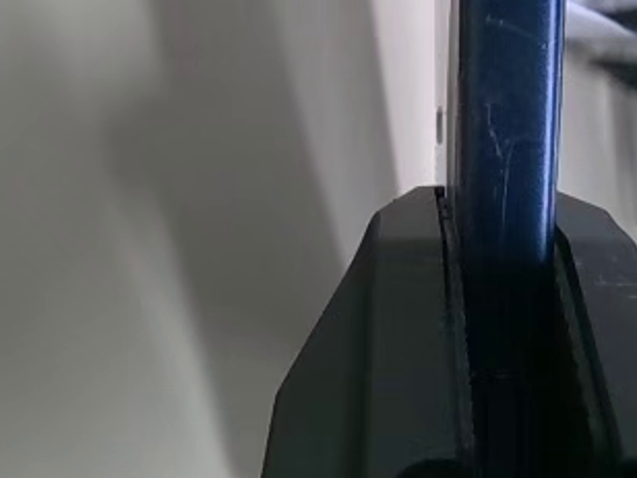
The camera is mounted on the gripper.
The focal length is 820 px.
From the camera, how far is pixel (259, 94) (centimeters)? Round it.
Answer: 14 centimeters.
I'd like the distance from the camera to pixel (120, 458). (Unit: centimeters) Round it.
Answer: Depth: 12 centimeters.
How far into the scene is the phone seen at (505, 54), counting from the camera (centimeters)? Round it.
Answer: Close to 7 centimeters.
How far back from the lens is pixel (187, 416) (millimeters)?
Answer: Looks like 132 millimeters.
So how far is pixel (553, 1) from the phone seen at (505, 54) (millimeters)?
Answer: I'd say 7 millimeters.
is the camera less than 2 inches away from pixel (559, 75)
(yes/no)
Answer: No.
